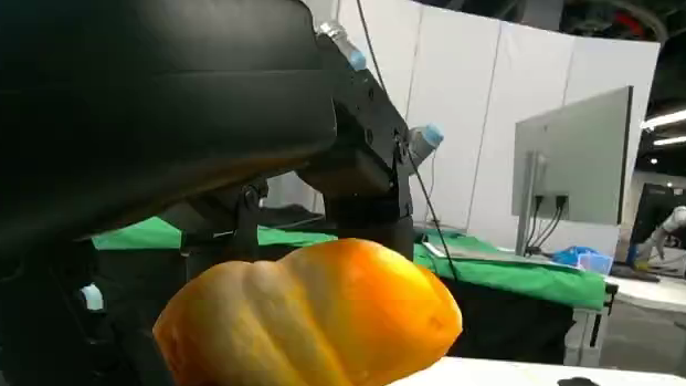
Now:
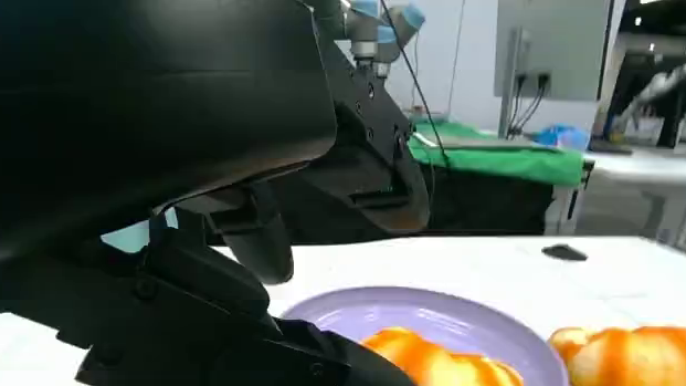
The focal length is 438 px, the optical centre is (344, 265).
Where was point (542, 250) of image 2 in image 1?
[559, 383]
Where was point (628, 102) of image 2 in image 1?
[650, 231]
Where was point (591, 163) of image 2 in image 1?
[614, 286]
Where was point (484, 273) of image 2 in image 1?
out of view
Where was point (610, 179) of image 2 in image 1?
[636, 306]
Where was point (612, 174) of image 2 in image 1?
[638, 300]
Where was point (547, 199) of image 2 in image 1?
[567, 322]
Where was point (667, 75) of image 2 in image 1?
out of view
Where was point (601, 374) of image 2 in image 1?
out of view
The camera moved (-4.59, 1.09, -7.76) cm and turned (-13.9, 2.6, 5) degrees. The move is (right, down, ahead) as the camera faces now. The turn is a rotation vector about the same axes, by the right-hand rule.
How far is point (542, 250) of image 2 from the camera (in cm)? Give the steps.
In image 1: (559, 383)
Lens distortion: small
With the camera's turn undone = (559, 383) rotated by (13.9, -2.6, -5) degrees = (533, 256)
Parallax in x = 533 - 542 = -9 px, too small to triangulate
Depth ≈ 59.8 cm
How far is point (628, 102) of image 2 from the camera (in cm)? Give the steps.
In image 1: (650, 231)
Lens distortion: small
With the camera's turn undone = (650, 231) rotated by (13.9, -2.6, -5) degrees = (629, 96)
Parallax in y = 96 - 102 = -6 px, too small to triangulate
Depth ≈ 215.8 cm
